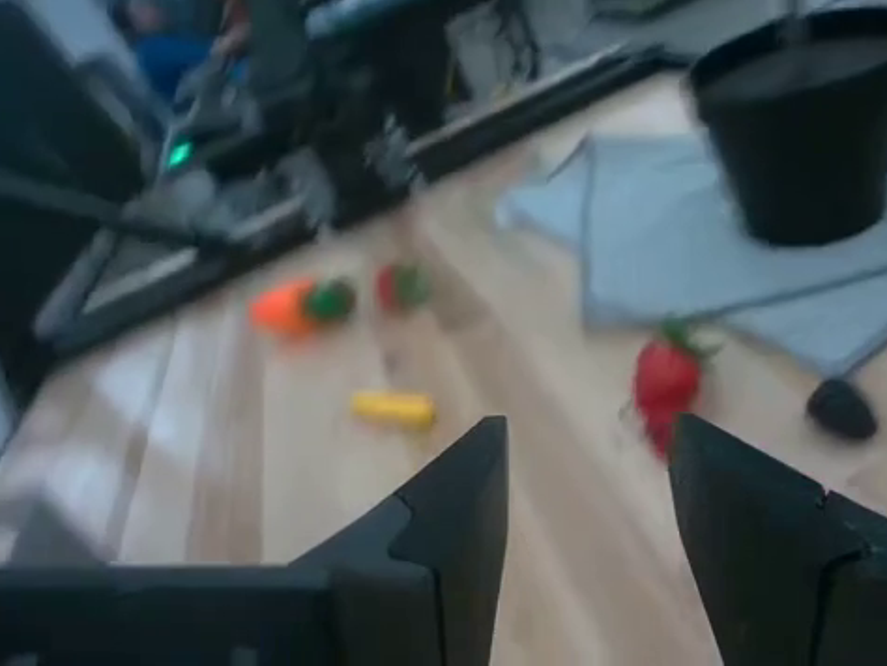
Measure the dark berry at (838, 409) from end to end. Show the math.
Physical size ≈ 2.6 cm
Endpoints: (818, 389), (867, 437)
Size in the image = √((867 - 818)² + (437 - 389)²) = 69 px
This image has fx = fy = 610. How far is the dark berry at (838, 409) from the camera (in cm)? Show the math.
Depth = focal length · physical size / size in the image = 610 · 2.6 / 69 = 23.0 cm
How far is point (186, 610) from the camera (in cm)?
3.5
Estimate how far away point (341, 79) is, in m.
0.577
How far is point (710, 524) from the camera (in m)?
0.086
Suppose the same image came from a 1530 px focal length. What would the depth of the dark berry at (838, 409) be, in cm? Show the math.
Depth = focal length · physical size / size in the image = 1530 · 2.6 / 69 = 57.7 cm
